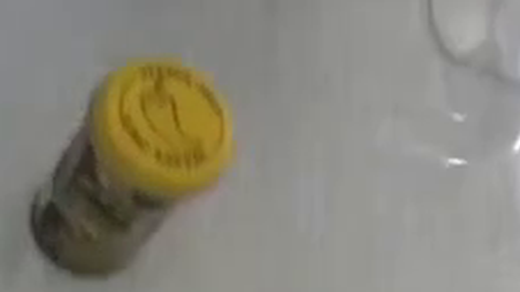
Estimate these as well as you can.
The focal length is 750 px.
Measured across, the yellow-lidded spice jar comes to 1.5 in.
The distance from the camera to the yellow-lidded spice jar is 9.5 in.
